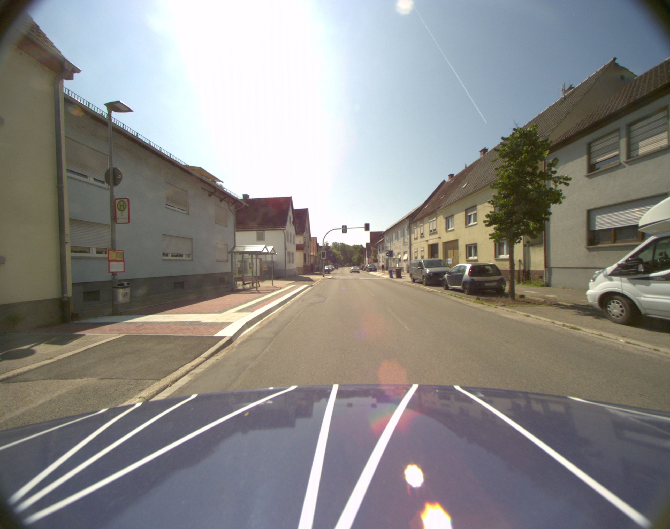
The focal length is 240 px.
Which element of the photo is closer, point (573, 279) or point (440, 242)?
point (573, 279)

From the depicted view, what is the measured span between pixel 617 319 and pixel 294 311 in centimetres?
873

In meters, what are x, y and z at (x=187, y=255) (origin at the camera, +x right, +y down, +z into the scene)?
(-8.75, -0.69, 13.78)

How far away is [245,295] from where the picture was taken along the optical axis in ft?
40.9

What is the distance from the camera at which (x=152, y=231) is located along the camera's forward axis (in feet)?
37.3

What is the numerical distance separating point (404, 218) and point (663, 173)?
114ft

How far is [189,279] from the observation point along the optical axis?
14036 mm

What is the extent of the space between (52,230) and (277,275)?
74.2 feet

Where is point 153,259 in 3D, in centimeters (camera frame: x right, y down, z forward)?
(-886, -35, 1139)

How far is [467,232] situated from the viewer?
65.2ft

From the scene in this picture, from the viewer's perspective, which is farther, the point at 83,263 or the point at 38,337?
the point at 83,263

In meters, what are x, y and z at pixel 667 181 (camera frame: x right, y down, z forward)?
(11.06, -2.87, 7.86)

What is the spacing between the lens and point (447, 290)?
43.1ft

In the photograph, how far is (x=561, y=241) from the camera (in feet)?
38.0

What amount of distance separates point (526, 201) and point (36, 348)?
1314cm

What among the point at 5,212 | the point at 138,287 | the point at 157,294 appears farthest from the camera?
the point at 157,294

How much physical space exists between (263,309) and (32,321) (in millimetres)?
5307

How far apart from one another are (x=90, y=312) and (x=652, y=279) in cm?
1549

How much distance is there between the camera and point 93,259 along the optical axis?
8771 millimetres

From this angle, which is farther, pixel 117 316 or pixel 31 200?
pixel 117 316

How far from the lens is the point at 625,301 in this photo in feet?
17.1

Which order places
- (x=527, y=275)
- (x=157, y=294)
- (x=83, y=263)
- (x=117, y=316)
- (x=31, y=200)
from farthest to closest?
(x=527, y=275) > (x=157, y=294) > (x=83, y=263) > (x=117, y=316) > (x=31, y=200)

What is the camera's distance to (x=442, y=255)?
81.0 ft
